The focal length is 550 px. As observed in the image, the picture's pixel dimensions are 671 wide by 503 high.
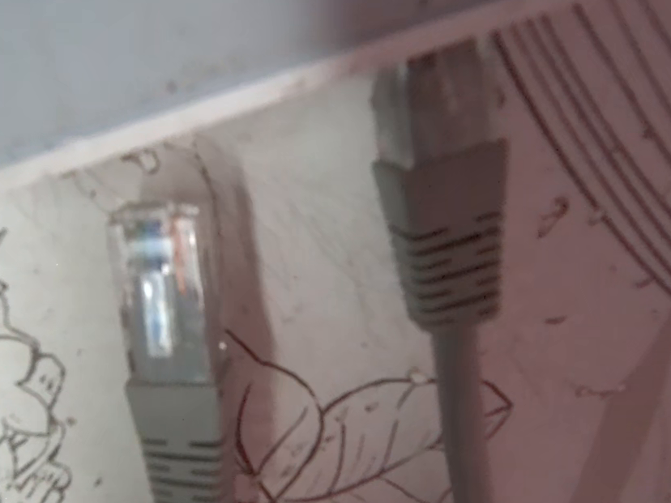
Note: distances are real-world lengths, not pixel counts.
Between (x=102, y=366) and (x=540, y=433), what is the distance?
0.077 meters

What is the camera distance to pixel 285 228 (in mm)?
80

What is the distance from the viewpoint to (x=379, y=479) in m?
0.097

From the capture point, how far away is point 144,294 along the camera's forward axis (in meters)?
0.067

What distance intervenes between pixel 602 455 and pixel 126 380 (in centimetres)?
8.7

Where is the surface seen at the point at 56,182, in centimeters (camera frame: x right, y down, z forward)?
(-3.7, -0.9, 6.7)

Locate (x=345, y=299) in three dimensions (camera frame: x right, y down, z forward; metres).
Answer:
(0.001, 0.007, 0.086)

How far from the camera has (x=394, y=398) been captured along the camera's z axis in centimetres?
9.4

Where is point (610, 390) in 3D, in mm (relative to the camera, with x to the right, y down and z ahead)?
(45, 23, 108)

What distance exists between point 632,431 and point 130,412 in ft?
0.294

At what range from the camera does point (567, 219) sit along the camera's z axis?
0.314 ft

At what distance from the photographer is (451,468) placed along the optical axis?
0.101 meters

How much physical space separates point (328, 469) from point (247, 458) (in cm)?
1.4

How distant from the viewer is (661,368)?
0.111 m

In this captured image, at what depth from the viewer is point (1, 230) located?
0.216 ft

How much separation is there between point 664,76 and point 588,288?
30mm

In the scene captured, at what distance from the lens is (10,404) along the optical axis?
0.072m
